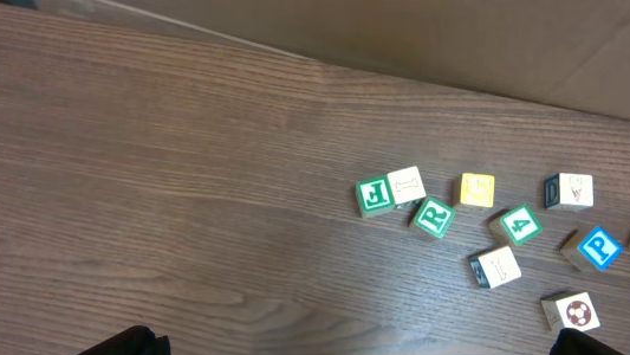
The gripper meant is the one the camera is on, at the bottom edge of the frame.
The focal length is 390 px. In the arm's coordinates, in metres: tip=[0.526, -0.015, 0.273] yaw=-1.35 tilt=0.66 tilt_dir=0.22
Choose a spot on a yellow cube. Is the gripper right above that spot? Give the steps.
Yellow cube: at (474, 187)
Spot straight below the gripper: (340, 309)
Offset right in the image ≈ 0.123 m
Offset up in the image ≈ 0.113 m
Image right, in the arm's axes = (cos(yaw), sin(yaw)) = (cos(-1.35), sin(-1.35)) = (0.219, -0.976)
Image up, in the arm's axes = (-sin(yaw), cos(yaw)) = (0.976, 0.219)
Move = offset right × image right + offset up × image up = 0.123 × (0.219, -0.976) + 0.113 × (0.976, 0.219) = (0.137, -0.095) m
Target = tip + move = (0.526, -0.015) + (0.137, -0.095) = (0.663, -0.110) m
Distance to move = √(0.137² + (-0.095)²) = 0.167 m
Lined up (within 0.02 m)? 0.167 ≥ 0.02, so no
